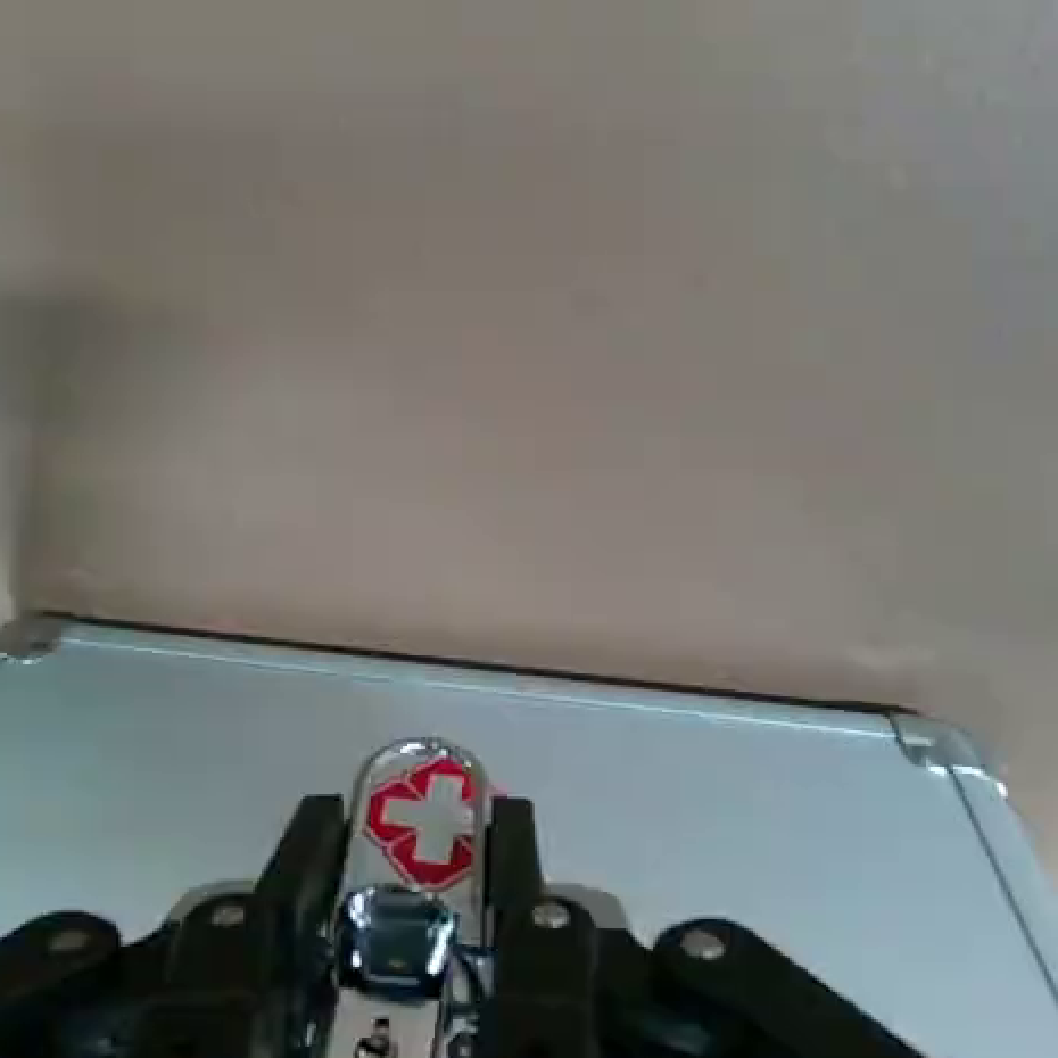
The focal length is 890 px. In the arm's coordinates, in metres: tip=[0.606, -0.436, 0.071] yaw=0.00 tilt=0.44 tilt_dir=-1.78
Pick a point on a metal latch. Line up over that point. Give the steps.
Metal latch: pixel (426, 822)
Spot straight below the gripper: (419, 844)
Offset right in the image ≈ 0.000 m
Offset up in the image ≈ -0.003 m
Image right, in the arm's axes = (cos(yaw), sin(yaw)) = (cos(0.00), sin(0.00)) = (1.000, 0.000)
Image up, in the arm's axes = (-sin(yaw), cos(yaw)) = (0.000, 1.000)
Move = offset right × image right + offset up × image up = 0.000 × (1.000, 0.000) + (-0.003) × (0.000, 1.000) = (0.000, -0.003) m
Goal = tip + move = (0.606, -0.436) + (0.000, -0.003) = (0.606, -0.439) m
Length of the move = √(0.000² + (-0.003)²) = 0.003 m
Lined up to begin with (within 0.02 m)? 0.003 < 0.02, so yes
